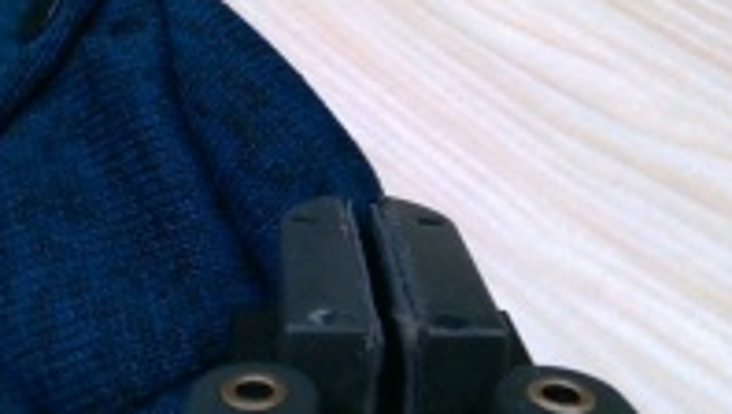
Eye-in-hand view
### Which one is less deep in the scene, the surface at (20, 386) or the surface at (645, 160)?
surface at (20, 386)

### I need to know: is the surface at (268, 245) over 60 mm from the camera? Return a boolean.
True

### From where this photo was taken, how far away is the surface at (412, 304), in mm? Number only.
80

